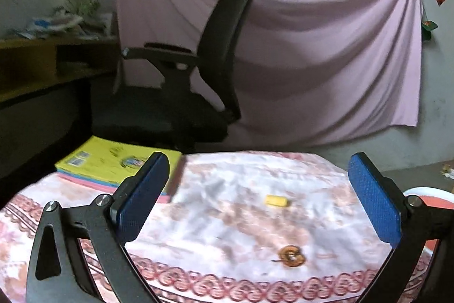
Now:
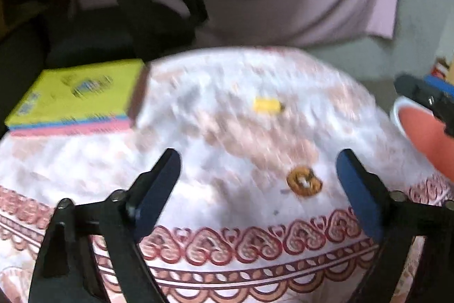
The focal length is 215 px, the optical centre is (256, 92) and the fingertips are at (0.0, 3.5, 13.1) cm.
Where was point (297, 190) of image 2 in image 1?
[285, 261]
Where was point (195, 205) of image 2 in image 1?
[208, 260]
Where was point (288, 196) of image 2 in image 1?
[277, 265]
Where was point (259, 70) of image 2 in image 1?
[274, 172]
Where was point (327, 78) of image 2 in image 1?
[332, 180]
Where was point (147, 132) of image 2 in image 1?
[179, 207]
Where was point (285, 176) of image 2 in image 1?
[278, 251]
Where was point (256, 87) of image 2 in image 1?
[270, 185]
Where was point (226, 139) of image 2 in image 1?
[239, 222]
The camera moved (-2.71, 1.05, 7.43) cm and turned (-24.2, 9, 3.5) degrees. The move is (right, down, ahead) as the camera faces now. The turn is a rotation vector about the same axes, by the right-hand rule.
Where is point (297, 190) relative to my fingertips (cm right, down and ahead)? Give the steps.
Same point in image 1: (285, 261)
Lens distortion: too large to triangulate
Depth ≈ 15.8 cm
Right of the camera ≈ 3.3 cm
Down from the camera ≈ 7.8 cm
Offset = (right, down, depth) − fingertips = (3.3, 7.8, 15.8) − (0.0, 3.5, 13.1) = (3.3, 4.3, 2.7) cm
If I closed now, would that point be between the fingertips? no
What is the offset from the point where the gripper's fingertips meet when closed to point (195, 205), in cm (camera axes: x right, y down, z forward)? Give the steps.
Same point in image 1: (208, 260)
Lens distortion: too large to triangulate
Depth ≈ 13.5 cm
Right of the camera ≈ -4.3 cm
Down from the camera ≈ 8.1 cm
Offset = (right, down, depth) − fingertips = (-4.3, 8.1, 13.5) − (0.0, 3.5, 13.1) = (-4.3, 4.6, 0.4) cm
If I closed now, would that point be between the fingertips? no
